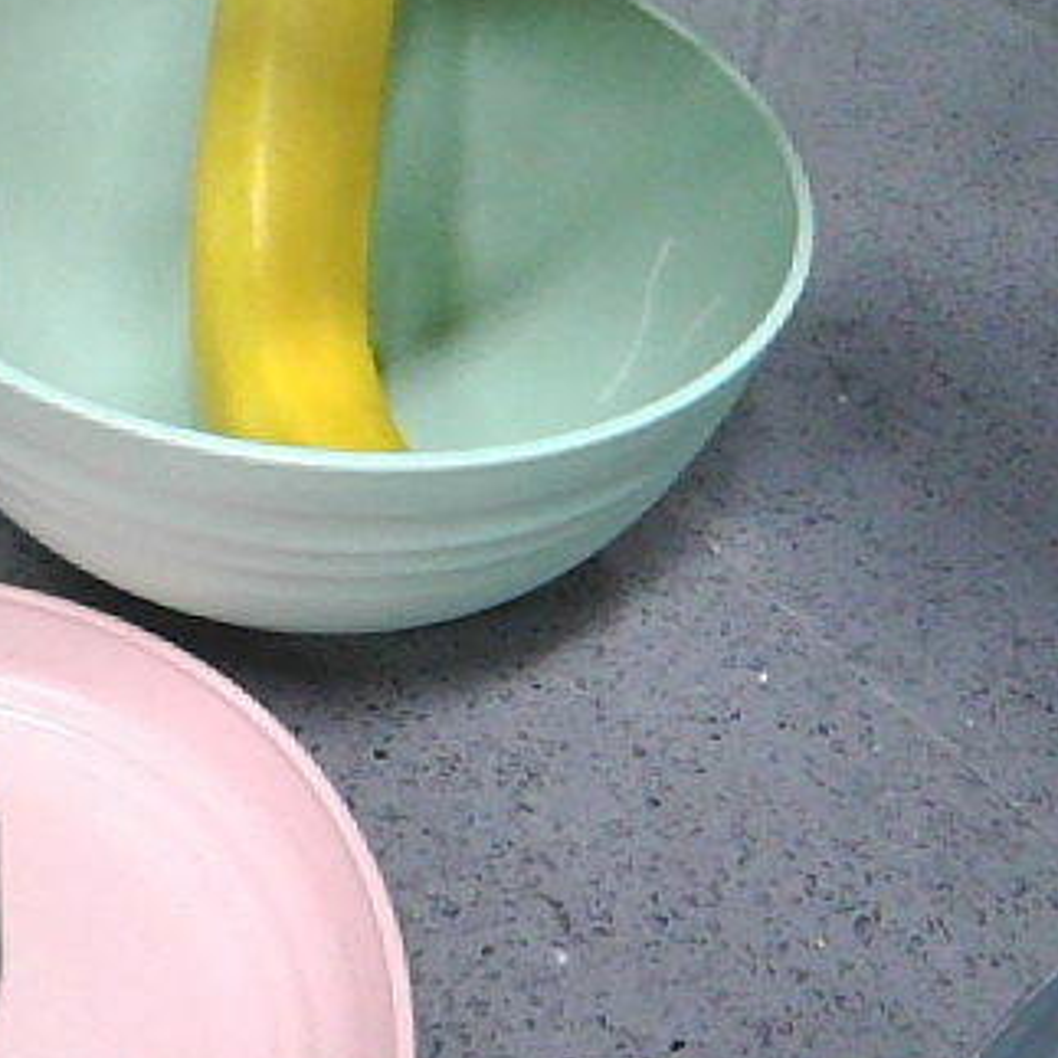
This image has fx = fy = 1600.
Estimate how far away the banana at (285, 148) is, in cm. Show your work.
Actual size ≈ 3.8 cm
Edges: (200, 149), (377, 148)
Size in pixels = √((377 - 200)² + (149 - 148)²) = 177 px
Depth = focal length · actual size / size in pixels = 1600 · 3.8 / 177 = 34.4 cm
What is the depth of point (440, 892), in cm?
31.2
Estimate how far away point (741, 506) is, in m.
0.407
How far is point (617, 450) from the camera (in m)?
0.278
